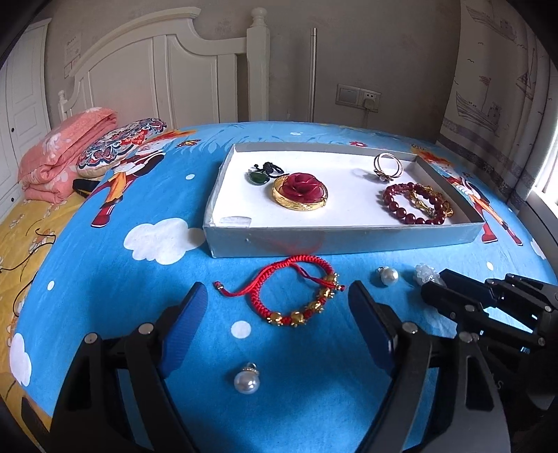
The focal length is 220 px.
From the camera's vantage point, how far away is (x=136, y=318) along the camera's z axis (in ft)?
0.395

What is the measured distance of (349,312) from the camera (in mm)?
133

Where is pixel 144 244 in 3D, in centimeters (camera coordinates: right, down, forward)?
(-12.6, 1.4, 17.4)

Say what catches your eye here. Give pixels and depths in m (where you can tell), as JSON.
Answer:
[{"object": "red cord bracelet", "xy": [300, 292]}, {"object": "red flower", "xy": [300, 191], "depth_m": 0.209}, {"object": "patterned pillow", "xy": [122, 143], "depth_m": 0.486}, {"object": "curtain", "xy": [502, 104]}, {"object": "green pendant", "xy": [258, 178], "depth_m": 0.244}, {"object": "ring", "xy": [387, 163]}]

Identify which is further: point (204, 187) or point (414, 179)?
point (414, 179)

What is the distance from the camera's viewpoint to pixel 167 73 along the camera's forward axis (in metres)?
0.653

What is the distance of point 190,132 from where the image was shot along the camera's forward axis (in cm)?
39.7

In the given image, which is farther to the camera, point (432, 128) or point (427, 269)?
point (432, 128)

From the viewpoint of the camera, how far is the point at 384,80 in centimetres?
60.6

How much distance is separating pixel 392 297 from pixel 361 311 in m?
0.068

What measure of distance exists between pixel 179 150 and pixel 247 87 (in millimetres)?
540

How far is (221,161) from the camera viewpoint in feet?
0.983

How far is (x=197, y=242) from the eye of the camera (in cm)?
17.8

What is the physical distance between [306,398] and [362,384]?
0.034 meters

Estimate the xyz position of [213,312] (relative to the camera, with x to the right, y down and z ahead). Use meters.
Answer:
(-0.043, 0.055, 0.131)

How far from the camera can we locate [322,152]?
282 millimetres

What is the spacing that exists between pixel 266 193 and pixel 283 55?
729 mm

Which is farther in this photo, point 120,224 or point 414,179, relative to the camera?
point 414,179
